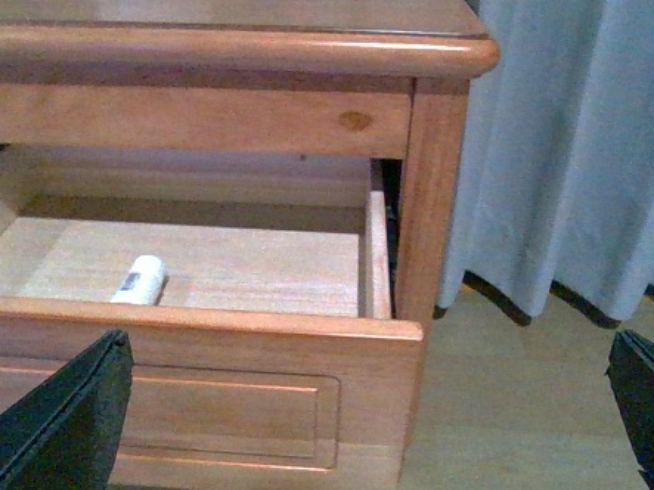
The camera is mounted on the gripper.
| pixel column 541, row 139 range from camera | 31 in |
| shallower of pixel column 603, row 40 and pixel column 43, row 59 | Pixel column 43, row 59 |
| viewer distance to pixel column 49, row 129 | 17 in |
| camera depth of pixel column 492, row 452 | 28 in |
